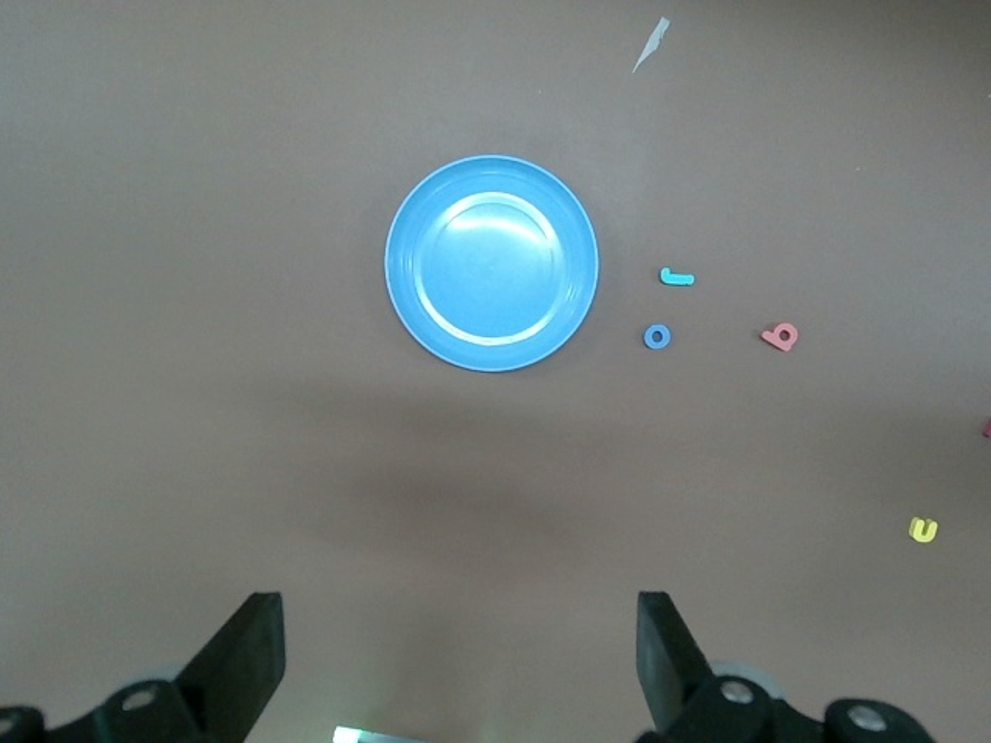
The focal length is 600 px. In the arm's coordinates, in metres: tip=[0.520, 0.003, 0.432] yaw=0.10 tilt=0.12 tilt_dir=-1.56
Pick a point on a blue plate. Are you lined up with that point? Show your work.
Blue plate: at (491, 263)
Going straight down, the gripper lands at: (493, 353)
Error right in the image ~ 0.000 m
Error up in the image ~ 0.085 m
Image right, in the arm's axes = (cos(yaw), sin(yaw)) = (cos(0.10), sin(0.10)) = (0.995, 0.100)
Image up, in the arm's axes = (-sin(yaw), cos(yaw)) = (-0.100, 0.995)
Move = error right * image right + error up * image up = 0.000 * (0.995, 0.100) + 0.085 * (-0.100, 0.995) = (-0.009, 0.085) m
New position = tip + move = (0.520, 0.003) + (-0.009, 0.085) = (0.511, 0.088) m
Length of the move = sqrt((-0.009)**2 + 0.085**2) = 0.085 m
Lined up (within 0.02 m)? 0.085 >= 0.02, so no
